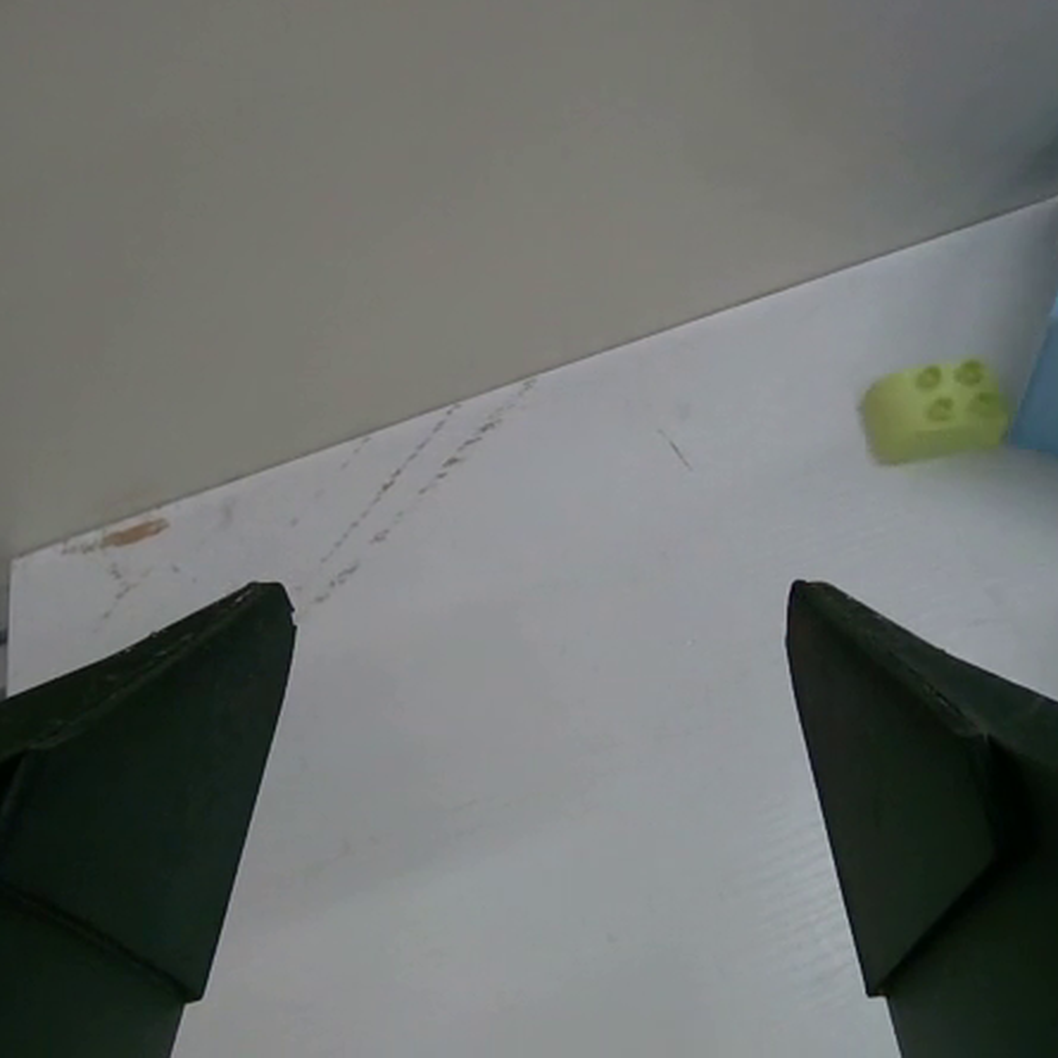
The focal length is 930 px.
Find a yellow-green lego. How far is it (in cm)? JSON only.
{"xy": [933, 410], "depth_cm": 36.7}
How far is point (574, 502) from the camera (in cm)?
38.6
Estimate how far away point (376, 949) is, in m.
0.30
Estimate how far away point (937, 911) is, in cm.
9.0
